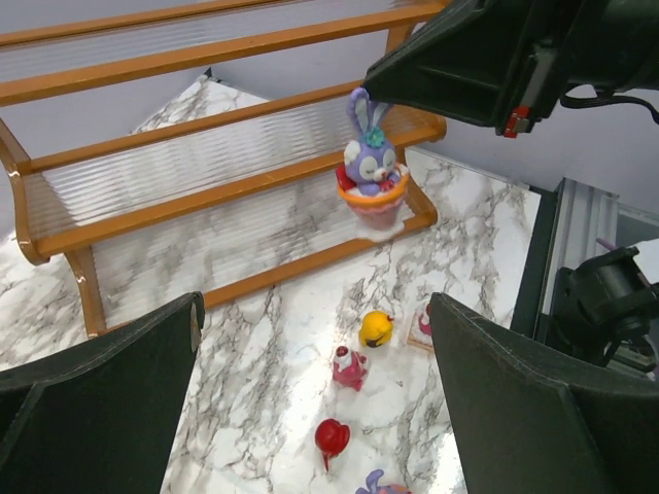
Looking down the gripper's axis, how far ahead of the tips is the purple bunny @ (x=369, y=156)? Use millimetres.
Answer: 134 millimetres.
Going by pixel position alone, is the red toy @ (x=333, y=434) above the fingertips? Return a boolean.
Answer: False.
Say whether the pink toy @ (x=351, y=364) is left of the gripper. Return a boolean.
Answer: False
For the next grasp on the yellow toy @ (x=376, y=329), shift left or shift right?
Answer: Right.
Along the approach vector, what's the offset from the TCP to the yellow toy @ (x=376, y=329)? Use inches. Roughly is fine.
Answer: 6 inches.
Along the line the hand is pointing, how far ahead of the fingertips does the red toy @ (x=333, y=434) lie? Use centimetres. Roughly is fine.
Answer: 4 centimetres.
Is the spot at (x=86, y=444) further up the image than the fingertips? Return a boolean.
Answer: False.
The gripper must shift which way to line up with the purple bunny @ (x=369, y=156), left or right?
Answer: Right.
